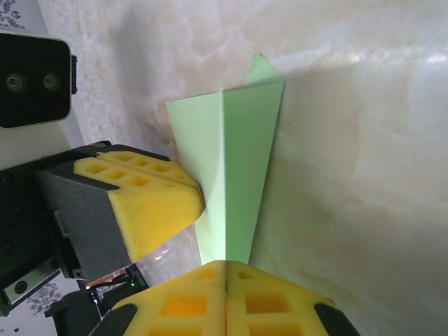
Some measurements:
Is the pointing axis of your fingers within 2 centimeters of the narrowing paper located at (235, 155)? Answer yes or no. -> no
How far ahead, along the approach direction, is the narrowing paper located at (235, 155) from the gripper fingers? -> 1.8 centimeters
